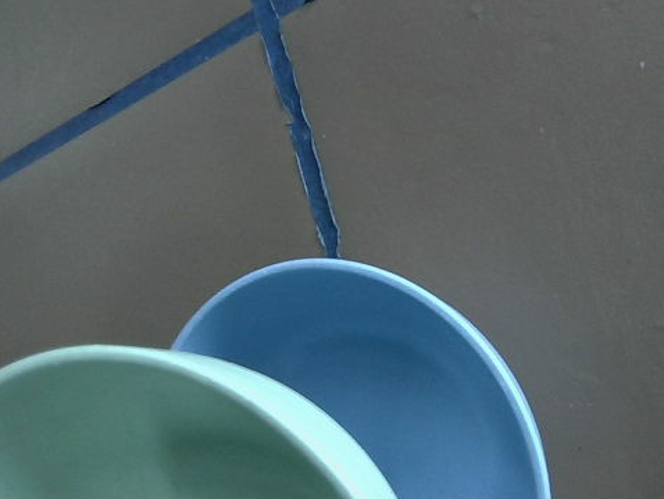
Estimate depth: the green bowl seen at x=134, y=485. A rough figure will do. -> About 19 centimeters
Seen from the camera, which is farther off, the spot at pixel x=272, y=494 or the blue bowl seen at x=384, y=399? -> The blue bowl seen at x=384, y=399
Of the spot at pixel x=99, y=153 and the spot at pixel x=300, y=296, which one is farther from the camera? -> The spot at pixel x=99, y=153
